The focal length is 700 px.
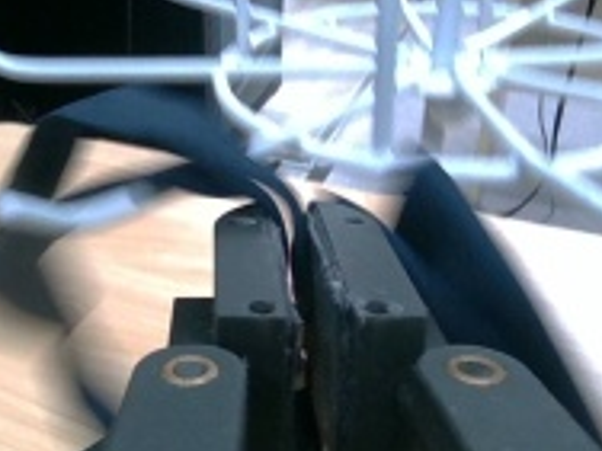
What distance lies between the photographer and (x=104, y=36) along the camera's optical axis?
4.334 feet

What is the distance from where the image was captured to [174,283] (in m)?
0.41

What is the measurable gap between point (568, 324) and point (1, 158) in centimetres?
41.4

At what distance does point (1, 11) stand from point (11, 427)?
119.0cm

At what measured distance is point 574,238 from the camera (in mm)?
470

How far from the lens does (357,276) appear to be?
0.09 m

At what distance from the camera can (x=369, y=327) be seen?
0.08m

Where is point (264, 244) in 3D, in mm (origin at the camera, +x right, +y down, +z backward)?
(-5, 3, -98)

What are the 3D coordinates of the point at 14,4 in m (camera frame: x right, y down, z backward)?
(-0.565, -0.436, -1.323)

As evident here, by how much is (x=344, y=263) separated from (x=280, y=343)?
0.01 metres

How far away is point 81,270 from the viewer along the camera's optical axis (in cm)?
41.3

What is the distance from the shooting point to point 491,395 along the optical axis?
6.8 cm

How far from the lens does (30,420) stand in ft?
1.04
